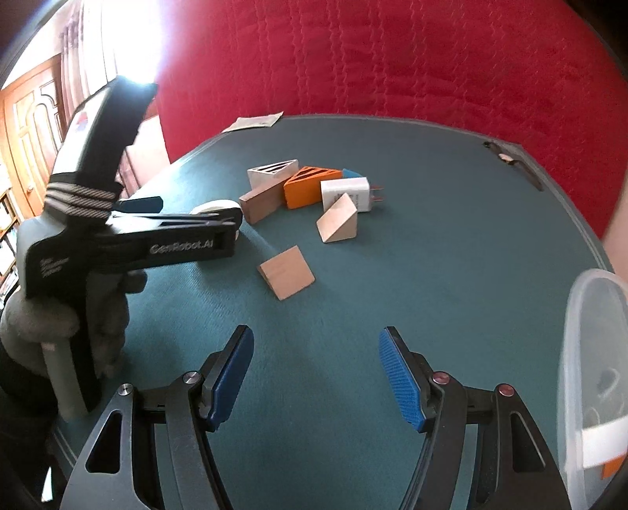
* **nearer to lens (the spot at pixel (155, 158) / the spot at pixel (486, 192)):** the spot at pixel (486, 192)
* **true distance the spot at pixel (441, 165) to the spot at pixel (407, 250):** 0.202 m
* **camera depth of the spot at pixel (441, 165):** 0.292 m
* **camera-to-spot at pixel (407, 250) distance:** 0.184 m
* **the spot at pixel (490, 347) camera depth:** 0.119 m
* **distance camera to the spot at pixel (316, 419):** 0.108 m
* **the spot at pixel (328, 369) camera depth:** 0.128 m
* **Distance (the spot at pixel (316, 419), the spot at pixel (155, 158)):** 1.837 m
